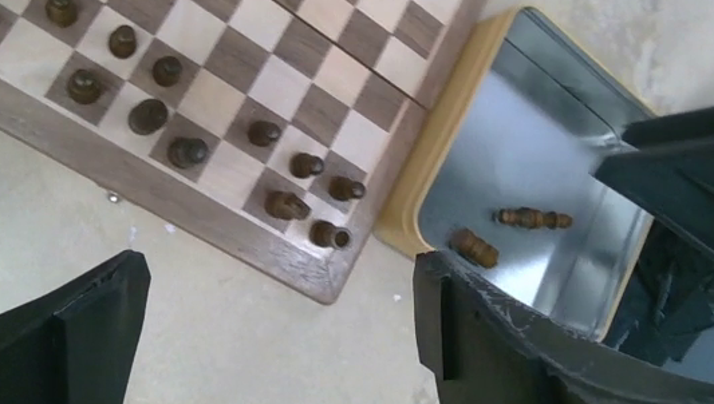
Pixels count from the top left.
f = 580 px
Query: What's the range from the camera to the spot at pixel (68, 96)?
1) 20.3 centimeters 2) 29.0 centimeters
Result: 2
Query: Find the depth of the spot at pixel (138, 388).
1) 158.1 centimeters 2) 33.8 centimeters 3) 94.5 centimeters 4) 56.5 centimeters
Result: 2
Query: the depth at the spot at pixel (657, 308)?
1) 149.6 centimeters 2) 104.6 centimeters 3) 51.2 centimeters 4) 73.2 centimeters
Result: 3
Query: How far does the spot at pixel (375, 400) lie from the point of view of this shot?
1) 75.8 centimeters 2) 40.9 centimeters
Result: 2
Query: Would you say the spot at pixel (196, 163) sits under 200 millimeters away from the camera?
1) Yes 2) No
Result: 2
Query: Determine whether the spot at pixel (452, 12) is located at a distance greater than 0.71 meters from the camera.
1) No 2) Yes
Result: 1
